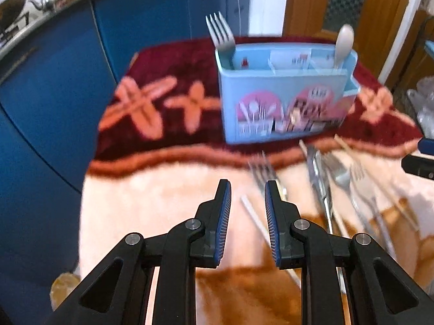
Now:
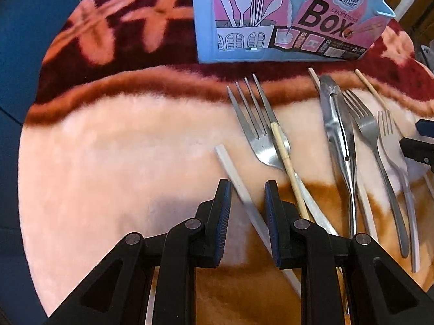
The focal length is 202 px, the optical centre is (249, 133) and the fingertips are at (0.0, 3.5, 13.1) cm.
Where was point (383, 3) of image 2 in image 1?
[350, 82]
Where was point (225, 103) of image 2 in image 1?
[246, 169]
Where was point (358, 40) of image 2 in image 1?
[334, 115]
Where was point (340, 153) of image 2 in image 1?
[320, 195]
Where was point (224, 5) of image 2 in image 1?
[242, 111]
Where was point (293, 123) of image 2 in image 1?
[289, 179]
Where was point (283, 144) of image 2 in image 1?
[282, 192]
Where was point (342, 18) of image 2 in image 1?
[318, 105]
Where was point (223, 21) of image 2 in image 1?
[243, 119]
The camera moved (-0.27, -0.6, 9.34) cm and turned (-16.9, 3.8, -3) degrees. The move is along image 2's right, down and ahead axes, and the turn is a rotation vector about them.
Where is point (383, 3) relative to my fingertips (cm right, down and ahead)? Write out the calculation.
Same point in image 1: (350, 82)
Lens distortion: too large to triangulate
Estimated depth ≈ 14.4 cm
Right of the camera ≈ 14.1 cm
Down from the camera ≈ -13.8 cm
From the fingertips = (right, down, depth) - fingertips = (14.1, -13.8, 14.4) - (0.0, 3.5, 13.1) = (14.1, -17.3, 1.3) cm
Between the fingers? no
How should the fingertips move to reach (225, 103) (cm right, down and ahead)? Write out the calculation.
Same point in image 1: (246, 169)
Lens distortion: small
Without the rotation = (246, 169) rotated by (16.9, -3.8, 3) degrees = (232, 108)
Disparity in x = 232 - 225 = 7 px, too small to triangulate
Estimated depth ≈ 14.6 cm
Right of the camera = (x - centre x) × depth / focal length = (225 - 249) × 14.6 / 202 = -1.7 cm
Down from the camera = (y - centre y) × depth / focal length = (103 - 133) × 14.6 / 202 = -2.2 cm
From the fingertips = (right, down, depth) - fingertips = (-1.7, -2.2, 14.6) - (0.0, 3.5, 13.1) = (-1.7, -5.7, 1.5) cm
Between the fingers? no
